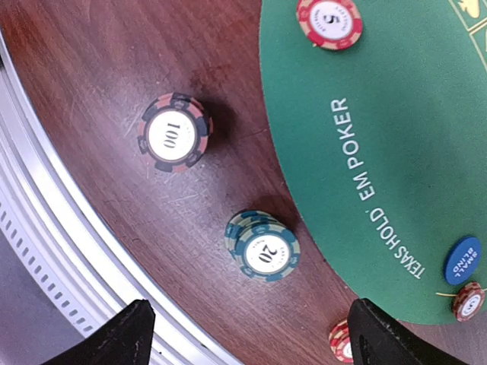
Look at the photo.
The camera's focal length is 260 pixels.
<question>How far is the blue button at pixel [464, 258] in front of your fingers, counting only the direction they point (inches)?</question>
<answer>2.6 in.</answer>
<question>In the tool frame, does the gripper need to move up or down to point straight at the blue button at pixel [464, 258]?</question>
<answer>Down.</answer>
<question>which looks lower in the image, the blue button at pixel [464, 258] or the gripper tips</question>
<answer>The gripper tips.</answer>
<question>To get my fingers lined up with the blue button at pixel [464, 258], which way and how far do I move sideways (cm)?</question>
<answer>Right by 19.5 cm.</answer>
